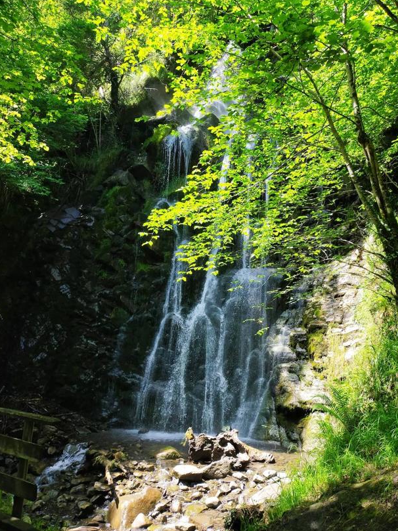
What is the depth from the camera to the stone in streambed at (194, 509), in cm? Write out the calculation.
Edges: (184, 512), (205, 506)
Real size across the view: about 31.8 cm
Size in pixels = sqrt((205 - 184)^2 + (512 - 506)^2) = 22 px
Focal length: about 360 px
Distance = focal length * real size / size in pixels = 360 * 31.8 / 22 = 520.4 cm
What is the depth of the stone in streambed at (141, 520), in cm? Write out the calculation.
Edges: (131, 523), (151, 523)
Real size across the view: about 28.3 cm
Size in pixels = 151 - 131 = 20 px
Distance = focal length * real size / size in pixels = 360 * 28.3 / 20 = 509.4 cm
